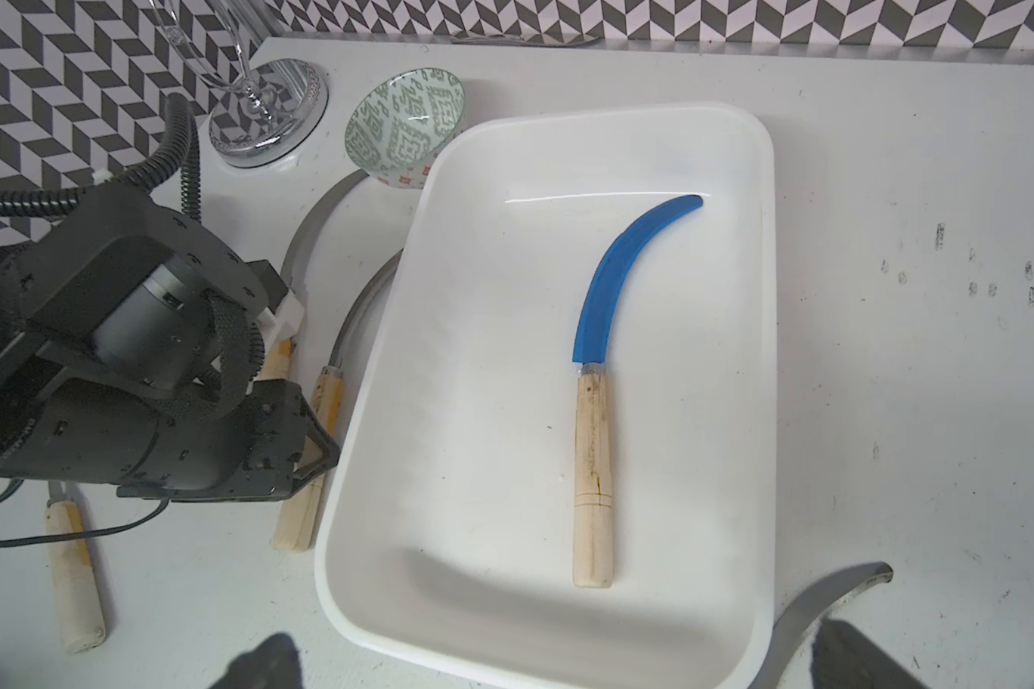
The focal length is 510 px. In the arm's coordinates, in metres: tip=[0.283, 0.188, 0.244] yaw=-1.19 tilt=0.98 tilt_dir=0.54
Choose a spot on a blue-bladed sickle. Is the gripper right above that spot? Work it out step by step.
Blue-bladed sickle: pixel (594, 560)
Spot straight below the gripper: (610, 654)
Offset right in the picture ≈ -0.004 m
Offset up in the picture ≈ 0.046 m
Picture right, in the arm's axes = (cos(yaw), sin(yaw)) = (cos(-1.19), sin(-1.19)) = (0.372, -0.928)
Picture up, in the arm's axes = (-sin(yaw), cos(yaw)) = (0.928, 0.372)
Move = offset right × picture right + offset up × picture up = -0.004 × (0.372, -0.928) + 0.046 × (0.928, 0.372) = (0.041, 0.021) m
New position = tip + move = (0.283, 0.188) + (0.041, 0.021) = (0.324, 0.209) m
Distance to move = √(0.041² + 0.021²) = 0.046 m
Lined up (within 0.02 m)? 0.046 ≥ 0.02, so no
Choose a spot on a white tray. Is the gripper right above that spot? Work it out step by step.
White tray: pixel (443, 560)
Spot straight below the gripper: (610, 654)
Offset right in the picture ≈ -0.104 m
Offset up in the picture ≈ 0.049 m
Picture right, in the arm's axes = (cos(yaw), sin(yaw)) = (cos(-1.19), sin(-1.19)) = (0.372, -0.928)
Picture up, in the arm's axes = (-sin(yaw), cos(yaw)) = (0.928, 0.372)
Move = offset right × picture right + offset up × picture up = -0.104 × (0.372, -0.928) + 0.049 × (0.928, 0.372) = (0.007, 0.115) m
New position = tip + move = (0.283, 0.188) + (0.007, 0.115) = (0.290, 0.303) m
Distance to move = √(0.007² + 0.115²) = 0.115 m
Lined up (within 0.02 m)? 0.115 ≥ 0.02, so no
